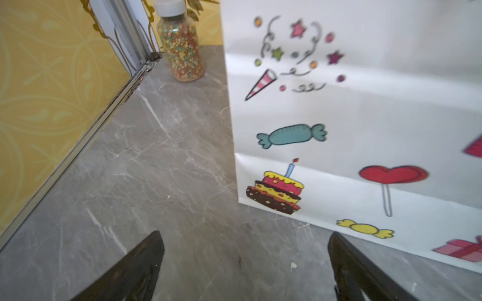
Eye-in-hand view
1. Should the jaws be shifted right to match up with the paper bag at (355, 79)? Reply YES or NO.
YES
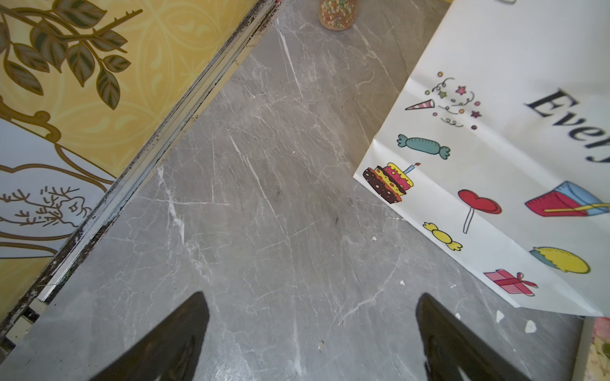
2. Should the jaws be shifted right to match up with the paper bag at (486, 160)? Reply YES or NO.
YES
